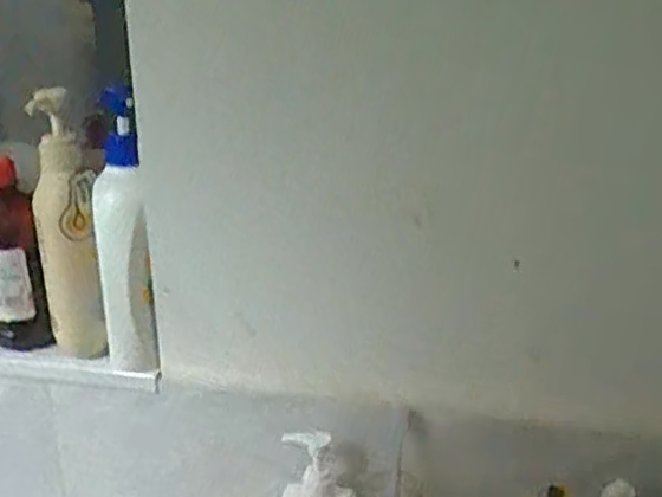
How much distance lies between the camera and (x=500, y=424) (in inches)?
26.24

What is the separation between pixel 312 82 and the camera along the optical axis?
46.2 cm

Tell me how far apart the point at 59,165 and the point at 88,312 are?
0.440ft

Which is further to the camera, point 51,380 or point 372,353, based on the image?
point 51,380

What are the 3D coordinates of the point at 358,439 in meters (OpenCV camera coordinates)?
(0.024, 0.165, 0.691)

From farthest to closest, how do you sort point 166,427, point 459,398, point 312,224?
point 166,427
point 459,398
point 312,224

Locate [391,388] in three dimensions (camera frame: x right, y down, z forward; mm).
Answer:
(51, 118, 674)

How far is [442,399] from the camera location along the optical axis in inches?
26.19

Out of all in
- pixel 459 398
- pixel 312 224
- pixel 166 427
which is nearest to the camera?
pixel 312 224

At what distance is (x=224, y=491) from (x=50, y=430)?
0.599ft

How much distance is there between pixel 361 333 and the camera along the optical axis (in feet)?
2.145

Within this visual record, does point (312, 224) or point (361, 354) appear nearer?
point (312, 224)

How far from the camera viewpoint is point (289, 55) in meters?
0.459

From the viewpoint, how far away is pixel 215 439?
70.7 cm

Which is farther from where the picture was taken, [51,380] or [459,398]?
[51,380]

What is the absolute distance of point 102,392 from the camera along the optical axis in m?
0.734

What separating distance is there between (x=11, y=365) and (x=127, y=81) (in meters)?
0.300

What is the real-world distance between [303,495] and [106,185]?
31.7cm

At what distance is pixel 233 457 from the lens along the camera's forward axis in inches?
27.94

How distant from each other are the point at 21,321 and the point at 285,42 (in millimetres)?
436

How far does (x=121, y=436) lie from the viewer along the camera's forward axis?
747mm

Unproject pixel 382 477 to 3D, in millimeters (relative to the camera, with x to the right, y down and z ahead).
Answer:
(42, 187, 652)

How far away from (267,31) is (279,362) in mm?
324
